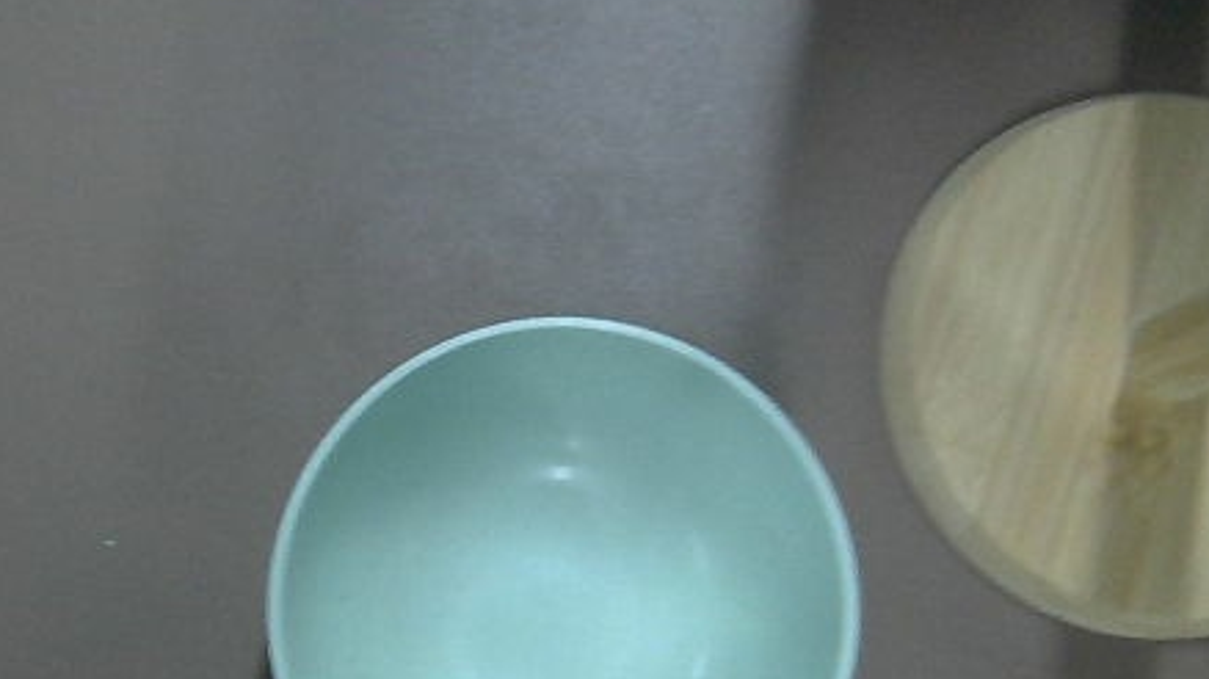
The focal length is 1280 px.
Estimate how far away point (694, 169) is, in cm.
36.1
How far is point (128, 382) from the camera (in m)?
0.355
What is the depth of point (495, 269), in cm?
35.8
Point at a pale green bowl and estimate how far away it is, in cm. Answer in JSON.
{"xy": [567, 569], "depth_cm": 34.1}
